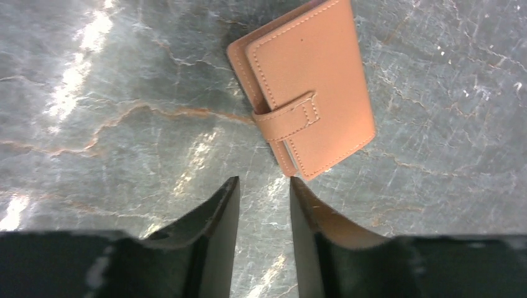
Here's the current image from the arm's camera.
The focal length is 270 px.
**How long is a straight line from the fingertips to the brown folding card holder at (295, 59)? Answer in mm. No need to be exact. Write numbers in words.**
seventy-two millimetres

